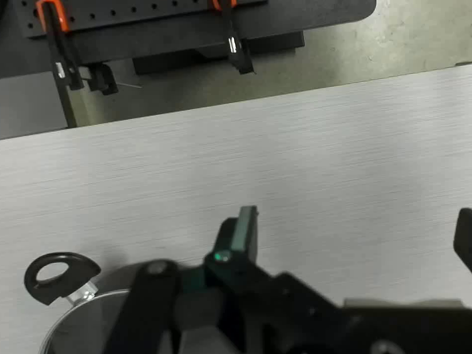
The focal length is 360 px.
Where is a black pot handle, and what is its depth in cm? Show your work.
Position in the image: (76, 278)
Opposite edges: (29, 292), (85, 256)
Apparent size = sqrt((85 - 29)**2 + (292 - 256)**2) = 67 px
Actual size ~ 8.0 cm
Depth = focal length * actual size / apparent size = 360 * 8.0 / 67 = 43.0 cm
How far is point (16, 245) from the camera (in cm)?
53.4
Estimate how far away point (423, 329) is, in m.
0.09
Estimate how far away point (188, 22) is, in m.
0.48
